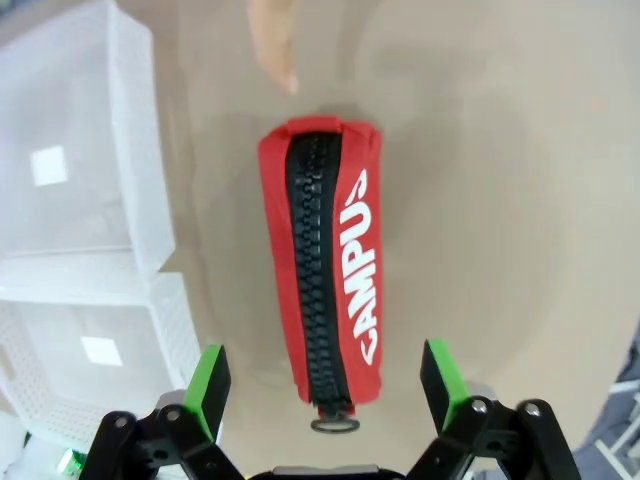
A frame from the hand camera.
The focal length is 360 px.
Question: Let me know the depth of the pouch near 326,260. (Unit: inches) Reply in plain English.
Answer: The range from the camera to the pouch near 326,260 is 7.4 inches.

Question: Which sits further from the lens, the surface at 270,160 or the surface at 587,341? Reply in plain English.
Answer: Ranking the surface at 587,341 and the surface at 270,160 by depth, the farther comes out as the surface at 587,341.

Question: how far away is the surface at 212,216 from the camera in this shot
(Unit: inches) Reply in plain English.
Answer: The distance from the camera to the surface at 212,216 is 11.3 inches.

Question: What depth does the camera see the surface at 286,148 at? (Unit: inches) Reply in plain English.
Answer: Looking through the camera, the surface at 286,148 is about 7.5 inches away.

